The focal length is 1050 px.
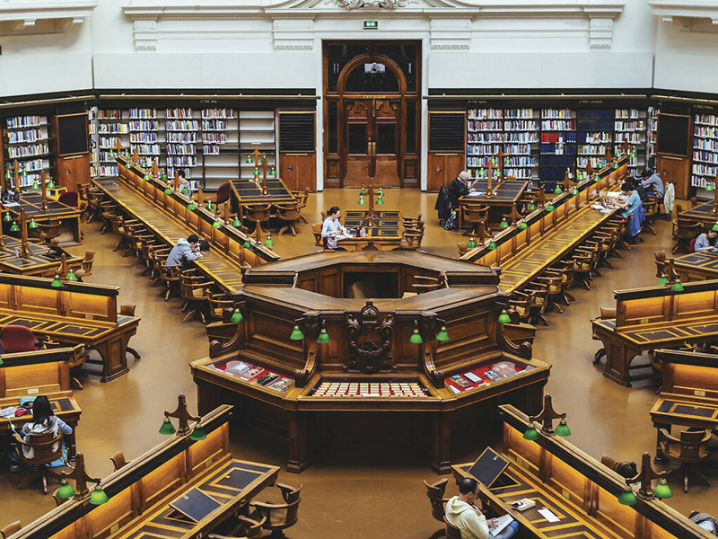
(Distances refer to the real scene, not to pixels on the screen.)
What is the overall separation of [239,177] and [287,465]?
13050mm

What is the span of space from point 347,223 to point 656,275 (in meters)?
4.91

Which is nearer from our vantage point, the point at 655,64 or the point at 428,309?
the point at 428,309

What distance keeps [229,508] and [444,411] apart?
8.13 feet

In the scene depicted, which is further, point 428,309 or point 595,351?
point 595,351

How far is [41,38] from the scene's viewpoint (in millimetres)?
21186

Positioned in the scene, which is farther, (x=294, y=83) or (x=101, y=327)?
(x=294, y=83)

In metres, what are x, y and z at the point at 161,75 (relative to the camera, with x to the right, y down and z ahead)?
(-4.14, -4.07, 22.07)

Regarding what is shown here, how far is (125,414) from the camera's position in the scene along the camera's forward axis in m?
11.5

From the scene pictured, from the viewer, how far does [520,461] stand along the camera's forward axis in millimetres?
9385

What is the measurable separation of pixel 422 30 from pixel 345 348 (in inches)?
496

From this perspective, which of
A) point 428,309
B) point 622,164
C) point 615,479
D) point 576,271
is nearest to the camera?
point 615,479

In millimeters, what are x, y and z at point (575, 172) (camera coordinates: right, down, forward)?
(4631, -2081, 22442)

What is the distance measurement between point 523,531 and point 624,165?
1350cm

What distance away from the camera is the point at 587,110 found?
22.2 meters

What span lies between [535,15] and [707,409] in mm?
13276

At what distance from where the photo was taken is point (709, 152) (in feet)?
69.3

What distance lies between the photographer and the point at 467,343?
11037mm

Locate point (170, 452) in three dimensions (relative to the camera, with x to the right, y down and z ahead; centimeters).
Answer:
(-157, 151, 874)

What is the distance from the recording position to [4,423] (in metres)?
10.1

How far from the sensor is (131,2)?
21905 millimetres

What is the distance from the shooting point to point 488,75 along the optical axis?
22.0 m

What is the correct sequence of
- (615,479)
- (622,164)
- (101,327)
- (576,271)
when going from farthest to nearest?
(622,164)
(576,271)
(101,327)
(615,479)
